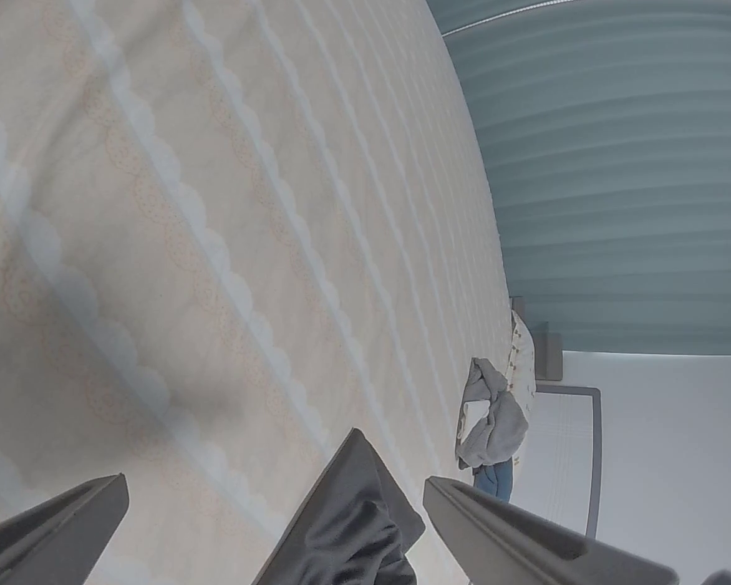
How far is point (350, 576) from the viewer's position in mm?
234

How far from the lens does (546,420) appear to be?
148.9 centimetres

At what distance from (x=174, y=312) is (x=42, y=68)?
0.453 ft

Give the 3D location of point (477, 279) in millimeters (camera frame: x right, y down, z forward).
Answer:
(281, -36, 826)

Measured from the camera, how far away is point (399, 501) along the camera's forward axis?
1.144 ft

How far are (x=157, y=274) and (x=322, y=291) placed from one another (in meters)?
0.135

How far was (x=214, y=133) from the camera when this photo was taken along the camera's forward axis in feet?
0.554

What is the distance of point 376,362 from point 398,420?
96 millimetres

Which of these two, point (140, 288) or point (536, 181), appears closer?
point (140, 288)

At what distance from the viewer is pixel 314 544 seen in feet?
0.661

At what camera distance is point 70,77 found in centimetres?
9.4

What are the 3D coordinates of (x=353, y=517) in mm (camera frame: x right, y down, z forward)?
(-1, 199, 251)

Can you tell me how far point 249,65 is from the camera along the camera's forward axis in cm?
19.8

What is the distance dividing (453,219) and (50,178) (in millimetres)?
631

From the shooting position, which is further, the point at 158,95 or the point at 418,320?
the point at 418,320

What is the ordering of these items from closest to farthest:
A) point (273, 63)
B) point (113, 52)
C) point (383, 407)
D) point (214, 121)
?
point (113, 52) < point (214, 121) < point (273, 63) < point (383, 407)

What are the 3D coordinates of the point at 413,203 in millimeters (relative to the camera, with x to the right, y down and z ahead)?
(66, -118, 441)

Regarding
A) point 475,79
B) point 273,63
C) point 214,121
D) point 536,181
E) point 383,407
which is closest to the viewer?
point 214,121

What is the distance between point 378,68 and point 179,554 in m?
0.543

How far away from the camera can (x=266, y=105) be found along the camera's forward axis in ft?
0.693

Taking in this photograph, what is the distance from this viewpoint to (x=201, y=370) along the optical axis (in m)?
0.151

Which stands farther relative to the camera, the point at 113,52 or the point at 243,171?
the point at 243,171

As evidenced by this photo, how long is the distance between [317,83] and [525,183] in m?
1.412
